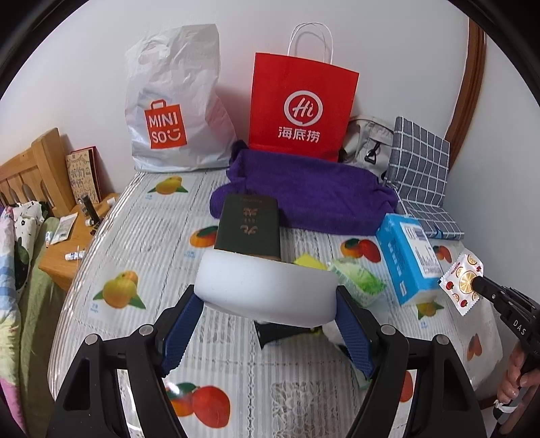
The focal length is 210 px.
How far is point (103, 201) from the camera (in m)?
0.59
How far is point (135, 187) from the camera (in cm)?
38.7
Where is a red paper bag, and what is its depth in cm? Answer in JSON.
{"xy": [302, 104], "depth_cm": 38.1}
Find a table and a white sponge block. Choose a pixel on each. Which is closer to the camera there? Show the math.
Table: pixel (142, 243), depth ≈ 29.5 cm
White sponge block: pixel (268, 290), depth ≈ 10.0 cm
Depths: 10.0 < 29.5
Closer to the camera: white sponge block
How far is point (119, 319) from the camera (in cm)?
20.5
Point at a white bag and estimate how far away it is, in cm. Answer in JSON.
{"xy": [176, 111], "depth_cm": 30.1}
